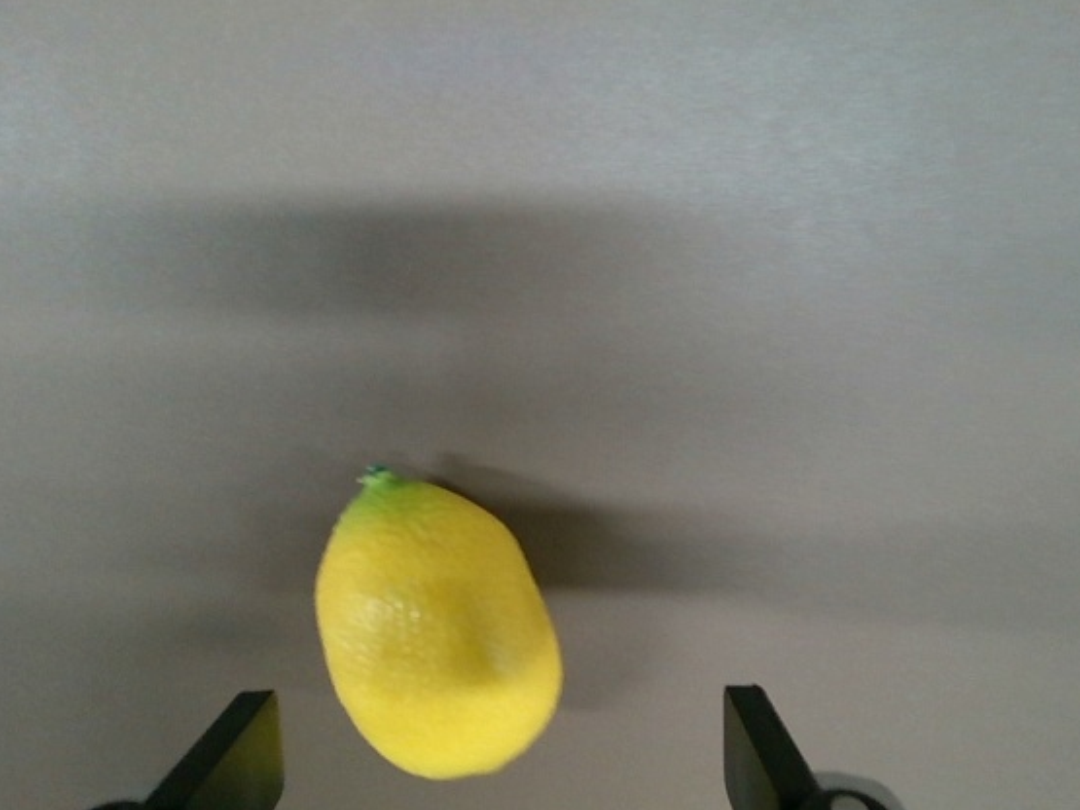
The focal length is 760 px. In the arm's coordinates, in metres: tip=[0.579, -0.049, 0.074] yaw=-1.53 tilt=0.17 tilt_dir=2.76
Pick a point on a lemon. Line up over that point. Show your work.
Lemon: pixel (442, 655)
Where the gripper would land: (525, 587)
Error right in the image ≈ -0.019 m
Error up in the image ≈ -0.007 m
Image right, in the arm's axes = (cos(yaw), sin(yaw)) = (cos(-1.53), sin(-1.53)) = (0.041, -0.999)
Image up, in the arm's axes = (-sin(yaw), cos(yaw)) = (0.999, 0.041)
Move = error right × image right + error up × image up = -0.019 × (0.041, -0.999) + (-0.007) × (0.999, 0.041) = (-0.008, 0.019) m
New position = tip + move = (0.579, -0.049) + (-0.008, 0.019) = (0.571, -0.030) m
Length of the move = √((-0.008)² + 0.019²) = 0.021 m
Lined up before moving (within 0.02 m)? 0.021 ≥ 0.02, so no
